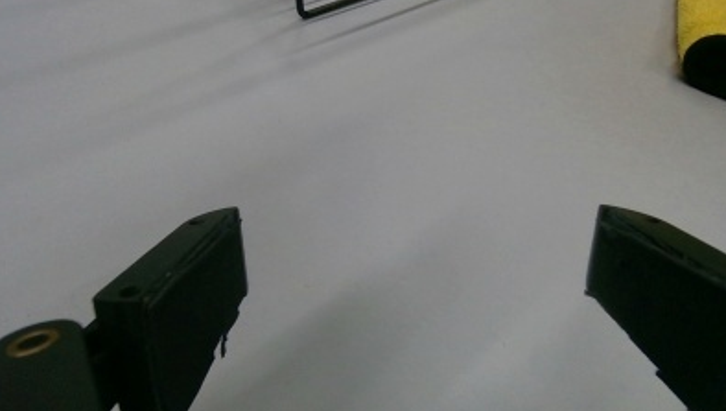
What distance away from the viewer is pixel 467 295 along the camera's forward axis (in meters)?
0.148

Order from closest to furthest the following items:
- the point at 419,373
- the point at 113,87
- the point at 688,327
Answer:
the point at 688,327
the point at 419,373
the point at 113,87

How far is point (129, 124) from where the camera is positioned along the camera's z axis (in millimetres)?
188

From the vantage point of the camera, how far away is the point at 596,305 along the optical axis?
0.485 feet

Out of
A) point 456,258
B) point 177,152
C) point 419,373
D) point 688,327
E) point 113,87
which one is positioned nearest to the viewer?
point 688,327

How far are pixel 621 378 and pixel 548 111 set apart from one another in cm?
13.2

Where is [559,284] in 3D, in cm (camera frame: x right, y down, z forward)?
(7.6, 3.1, 15.2)

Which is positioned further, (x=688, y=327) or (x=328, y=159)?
(x=328, y=159)

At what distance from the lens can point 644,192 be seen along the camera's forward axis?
0.180 meters

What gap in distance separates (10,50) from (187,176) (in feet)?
0.445

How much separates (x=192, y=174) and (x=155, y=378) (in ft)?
0.411

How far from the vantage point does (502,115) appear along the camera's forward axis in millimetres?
204

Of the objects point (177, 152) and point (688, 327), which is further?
point (177, 152)

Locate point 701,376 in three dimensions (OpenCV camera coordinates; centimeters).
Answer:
(5.7, 2.9, 6.5)

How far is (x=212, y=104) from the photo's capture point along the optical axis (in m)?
0.198

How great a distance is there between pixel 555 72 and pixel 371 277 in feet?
0.553

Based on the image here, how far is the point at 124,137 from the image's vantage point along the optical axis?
184 mm

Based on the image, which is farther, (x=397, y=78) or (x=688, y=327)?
(x=397, y=78)

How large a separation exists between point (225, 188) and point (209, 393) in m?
0.080

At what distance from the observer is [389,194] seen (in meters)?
0.172

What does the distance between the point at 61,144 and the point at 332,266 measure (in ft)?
0.441

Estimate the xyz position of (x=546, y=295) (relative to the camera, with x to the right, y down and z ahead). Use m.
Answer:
(0.070, 0.034, 0.149)

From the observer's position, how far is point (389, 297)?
0.147m
